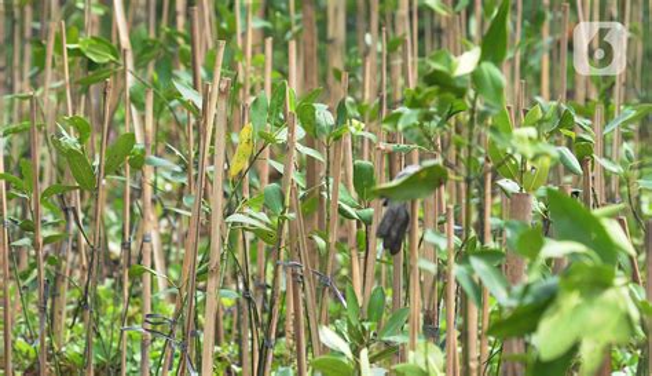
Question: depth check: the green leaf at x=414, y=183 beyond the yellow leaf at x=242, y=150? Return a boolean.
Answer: False

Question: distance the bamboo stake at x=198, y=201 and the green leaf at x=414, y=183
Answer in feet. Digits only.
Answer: 2.1

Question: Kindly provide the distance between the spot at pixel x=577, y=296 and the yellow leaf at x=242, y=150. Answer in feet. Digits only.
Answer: 3.2

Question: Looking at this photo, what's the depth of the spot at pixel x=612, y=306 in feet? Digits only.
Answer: 7.6

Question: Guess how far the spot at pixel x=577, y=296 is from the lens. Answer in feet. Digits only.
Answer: 7.7

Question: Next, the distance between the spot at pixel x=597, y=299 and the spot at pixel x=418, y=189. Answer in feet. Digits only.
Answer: 1.2

